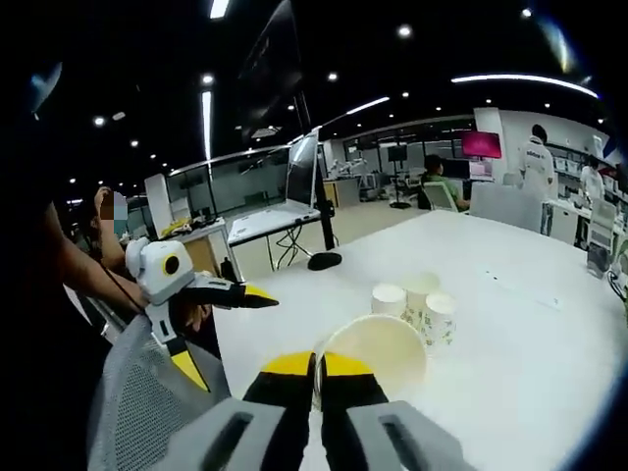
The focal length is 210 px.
Query: Judging by depth only, is the spot at (475,174) nearer to the viewer than the spot at (364,294)?
[a] No
[b] Yes
Result: [a]
Query: I'm wondering how far the spot at (301,381) is from the spot at (375,101).
[a] 3.0 m
[b] 4.9 m
Result: [b]
Query: Compare the depth of the spot at (375,101) and the spot at (476,268). Which is farther?
[a] the spot at (476,268)
[b] the spot at (375,101)
Result: [b]
